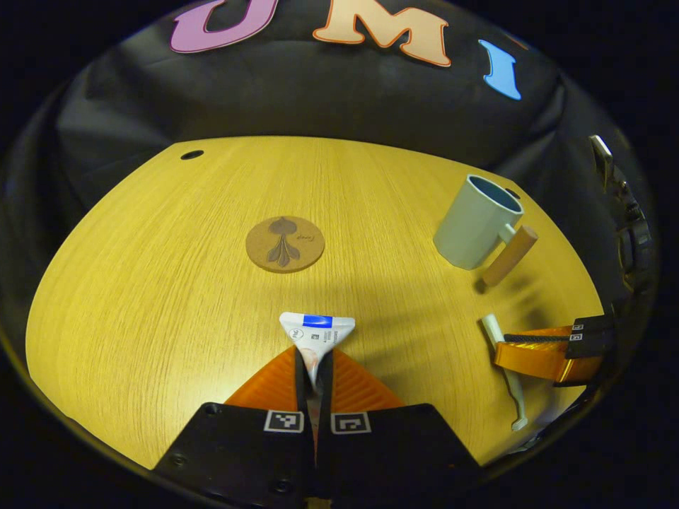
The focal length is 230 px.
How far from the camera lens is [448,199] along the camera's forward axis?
0.37 m

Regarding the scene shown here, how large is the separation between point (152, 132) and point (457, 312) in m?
0.77

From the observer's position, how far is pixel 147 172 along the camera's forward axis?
1.019 feet

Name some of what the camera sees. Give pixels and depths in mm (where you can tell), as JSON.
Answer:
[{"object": "white toothpaste tube", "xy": [316, 331], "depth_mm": 136}, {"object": "round cork coaster", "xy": [284, 244], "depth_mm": 221}, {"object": "round wooden table", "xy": [163, 282], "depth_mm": 165}, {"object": "toothbrush", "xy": [514, 389]}]

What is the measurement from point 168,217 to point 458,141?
0.69 m

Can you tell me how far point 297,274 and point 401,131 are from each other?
0.51m

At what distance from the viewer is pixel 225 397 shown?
0.11 meters

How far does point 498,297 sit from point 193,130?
733mm

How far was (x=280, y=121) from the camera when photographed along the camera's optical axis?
17.47 inches

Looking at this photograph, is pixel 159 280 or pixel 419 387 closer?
pixel 419 387

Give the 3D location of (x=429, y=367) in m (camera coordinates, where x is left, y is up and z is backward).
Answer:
(-0.076, -0.104, -0.154)

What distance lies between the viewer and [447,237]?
23.5cm

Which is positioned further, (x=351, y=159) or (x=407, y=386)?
(x=351, y=159)

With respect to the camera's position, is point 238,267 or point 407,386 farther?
point 238,267

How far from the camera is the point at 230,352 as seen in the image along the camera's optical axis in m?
0.14

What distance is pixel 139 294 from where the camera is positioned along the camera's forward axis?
149 mm

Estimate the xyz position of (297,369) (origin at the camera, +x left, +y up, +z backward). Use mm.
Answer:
(21, -70, -106)

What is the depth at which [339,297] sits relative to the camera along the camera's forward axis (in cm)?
19.2
